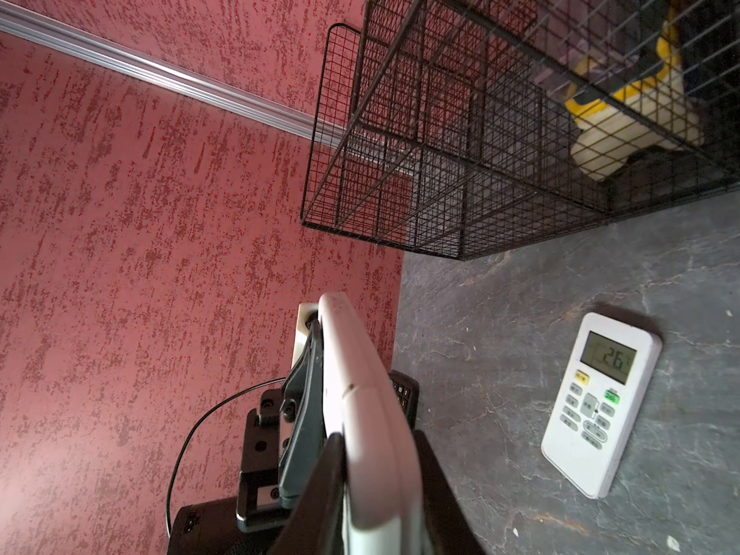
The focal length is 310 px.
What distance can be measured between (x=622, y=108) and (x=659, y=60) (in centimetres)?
8.4

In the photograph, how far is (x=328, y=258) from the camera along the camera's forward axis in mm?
688

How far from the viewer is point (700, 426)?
0.203m

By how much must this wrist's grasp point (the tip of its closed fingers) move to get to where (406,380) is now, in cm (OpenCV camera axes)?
(6.5, 12.3, 46.2)

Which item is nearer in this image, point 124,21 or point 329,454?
point 329,454

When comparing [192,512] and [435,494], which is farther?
[192,512]

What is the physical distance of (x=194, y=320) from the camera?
1.918 feet

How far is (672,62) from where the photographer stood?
0.614ft

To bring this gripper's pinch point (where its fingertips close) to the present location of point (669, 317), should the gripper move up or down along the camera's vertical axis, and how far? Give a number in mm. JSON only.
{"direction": "up", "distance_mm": 20}

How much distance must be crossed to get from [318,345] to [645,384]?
0.799 ft

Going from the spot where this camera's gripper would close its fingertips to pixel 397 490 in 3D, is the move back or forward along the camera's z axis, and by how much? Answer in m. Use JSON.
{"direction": "back", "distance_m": 0.030}

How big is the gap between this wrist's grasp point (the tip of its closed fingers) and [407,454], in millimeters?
30

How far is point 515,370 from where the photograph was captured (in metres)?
0.352

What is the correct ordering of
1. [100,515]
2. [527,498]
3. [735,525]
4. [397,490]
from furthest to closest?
[100,515] > [527,498] > [735,525] > [397,490]

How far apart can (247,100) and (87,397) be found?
22.69 inches

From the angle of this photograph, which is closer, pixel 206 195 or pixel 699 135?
pixel 699 135

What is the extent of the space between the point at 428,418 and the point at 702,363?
0.348 meters

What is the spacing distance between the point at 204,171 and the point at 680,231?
2.300ft

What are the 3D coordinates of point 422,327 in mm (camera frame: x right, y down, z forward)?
(93, 82, 558)

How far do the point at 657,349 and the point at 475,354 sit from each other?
0.686 ft

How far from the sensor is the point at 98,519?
50.9 cm

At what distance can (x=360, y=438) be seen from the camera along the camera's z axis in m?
0.075

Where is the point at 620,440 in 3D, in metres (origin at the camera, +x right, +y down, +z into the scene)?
(0.188, 0.114, 0.234)

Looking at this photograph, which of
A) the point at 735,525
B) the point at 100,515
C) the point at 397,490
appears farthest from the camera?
the point at 100,515

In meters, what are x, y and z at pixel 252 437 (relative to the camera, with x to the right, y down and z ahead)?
(-0.072, 0.091, 0.194)

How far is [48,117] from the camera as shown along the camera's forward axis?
537mm

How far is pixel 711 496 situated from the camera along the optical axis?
19.4 cm
